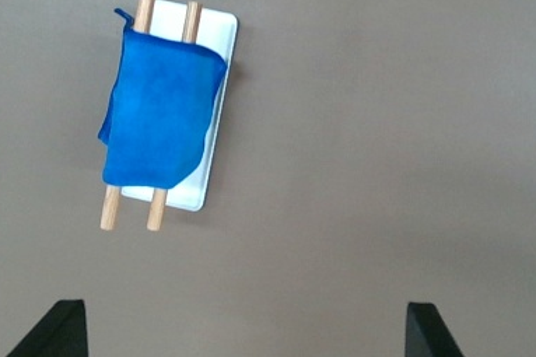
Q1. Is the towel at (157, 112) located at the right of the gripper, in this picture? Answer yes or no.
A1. no

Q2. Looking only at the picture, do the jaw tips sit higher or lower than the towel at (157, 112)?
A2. lower

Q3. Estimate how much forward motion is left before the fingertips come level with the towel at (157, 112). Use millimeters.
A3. about 380 millimeters

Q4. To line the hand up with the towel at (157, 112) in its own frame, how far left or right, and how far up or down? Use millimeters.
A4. 112 millimeters to the left and 47 millimeters up

